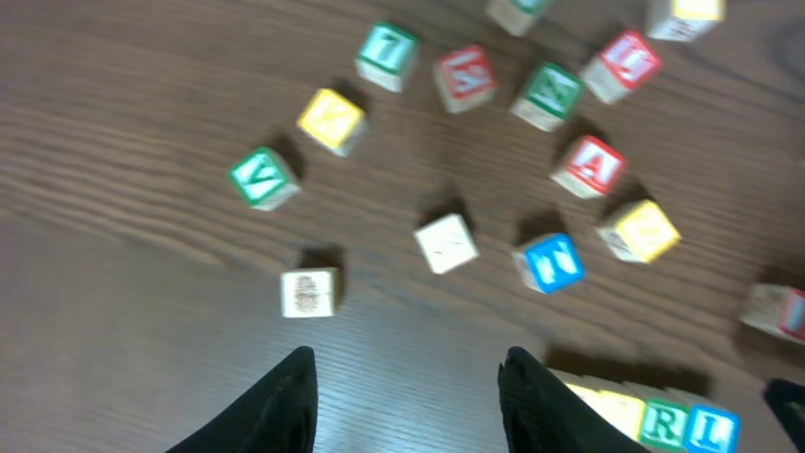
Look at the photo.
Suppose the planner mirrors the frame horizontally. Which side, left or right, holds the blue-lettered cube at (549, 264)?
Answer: left
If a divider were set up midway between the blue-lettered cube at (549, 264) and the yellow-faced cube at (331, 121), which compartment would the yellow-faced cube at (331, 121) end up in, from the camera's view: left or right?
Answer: left
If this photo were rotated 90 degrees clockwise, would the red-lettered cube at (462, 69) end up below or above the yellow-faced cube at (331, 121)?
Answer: below
